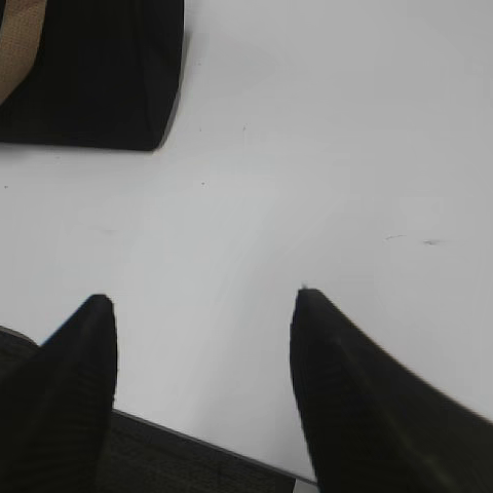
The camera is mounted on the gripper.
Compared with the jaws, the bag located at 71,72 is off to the left.
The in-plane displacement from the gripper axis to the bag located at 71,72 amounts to 8.4 centimetres to the left and 2.9 centimetres up.
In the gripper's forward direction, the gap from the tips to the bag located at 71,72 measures 24.5 centimetres.
